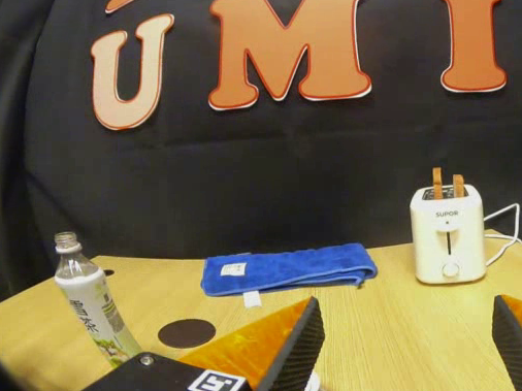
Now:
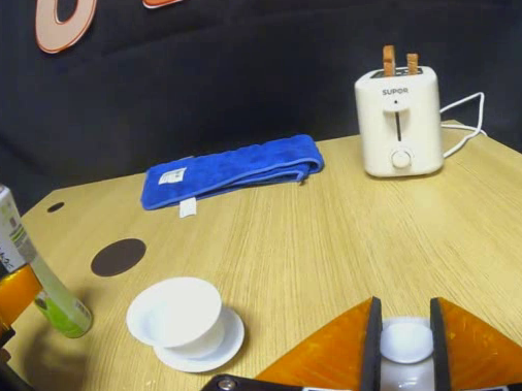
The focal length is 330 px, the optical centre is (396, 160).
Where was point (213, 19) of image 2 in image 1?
[275, 129]
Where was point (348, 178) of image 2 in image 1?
[400, 283]
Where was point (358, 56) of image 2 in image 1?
[408, 173]
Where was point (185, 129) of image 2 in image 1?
[243, 227]
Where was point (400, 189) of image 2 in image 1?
[449, 293]
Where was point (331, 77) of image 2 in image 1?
[383, 192]
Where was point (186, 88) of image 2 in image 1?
[247, 189]
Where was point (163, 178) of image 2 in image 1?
[224, 270]
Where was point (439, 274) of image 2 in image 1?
[490, 360]
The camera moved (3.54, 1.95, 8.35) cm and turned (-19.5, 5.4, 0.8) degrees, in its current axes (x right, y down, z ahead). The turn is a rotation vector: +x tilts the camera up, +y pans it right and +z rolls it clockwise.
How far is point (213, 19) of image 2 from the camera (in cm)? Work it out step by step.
Same point in image 1: (275, 129)
Lens distortion: too large to triangulate
Depth by eye ≈ 55.6 cm
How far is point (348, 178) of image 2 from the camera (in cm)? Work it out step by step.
Same point in image 1: (400, 283)
Lens distortion: too large to triangulate
Depth by eye ≈ 54.9 cm
